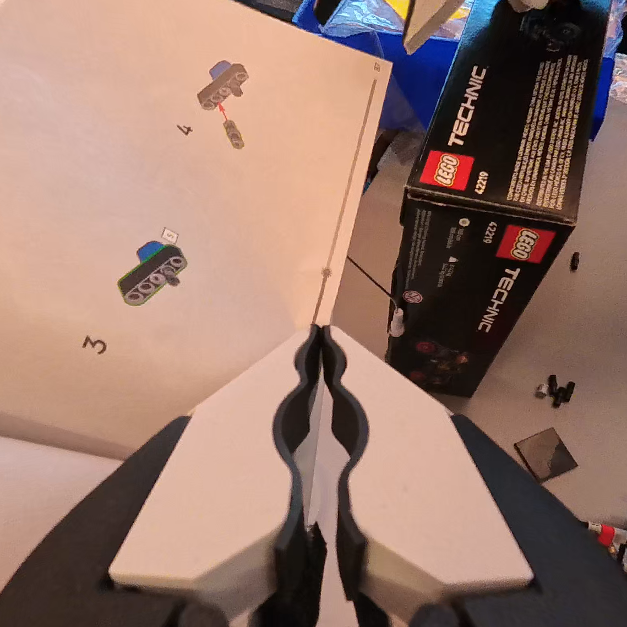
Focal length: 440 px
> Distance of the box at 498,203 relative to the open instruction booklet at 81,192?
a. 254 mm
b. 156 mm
b
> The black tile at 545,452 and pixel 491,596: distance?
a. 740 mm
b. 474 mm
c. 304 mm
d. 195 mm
c
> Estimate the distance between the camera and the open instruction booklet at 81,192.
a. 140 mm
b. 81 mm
a
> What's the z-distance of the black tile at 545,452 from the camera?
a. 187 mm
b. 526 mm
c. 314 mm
c
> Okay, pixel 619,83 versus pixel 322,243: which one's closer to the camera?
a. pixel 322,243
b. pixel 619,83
a
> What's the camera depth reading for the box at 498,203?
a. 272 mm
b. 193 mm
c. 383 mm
b
